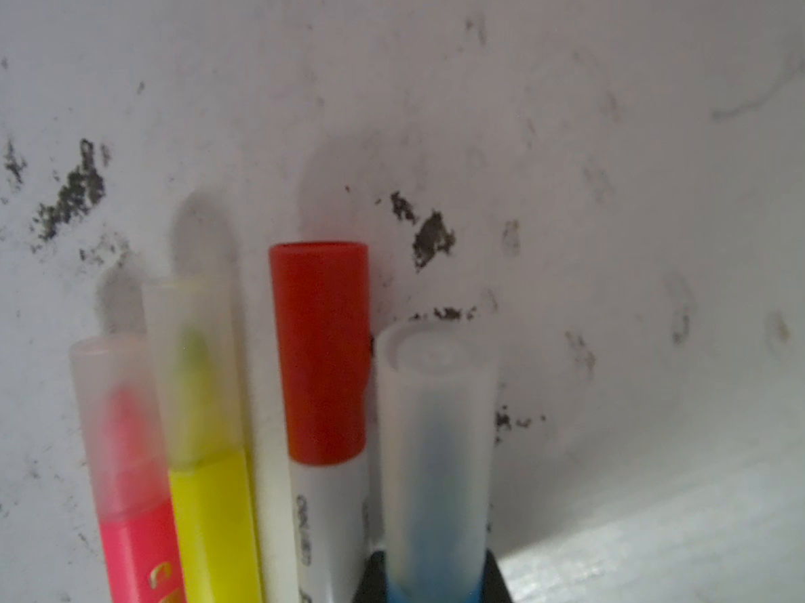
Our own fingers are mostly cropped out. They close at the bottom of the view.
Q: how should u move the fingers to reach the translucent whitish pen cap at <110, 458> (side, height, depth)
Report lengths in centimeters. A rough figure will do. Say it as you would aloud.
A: seven centimetres left; two centimetres up; one centimetre forward
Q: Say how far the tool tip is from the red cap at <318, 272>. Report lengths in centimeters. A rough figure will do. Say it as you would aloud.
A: six centimetres
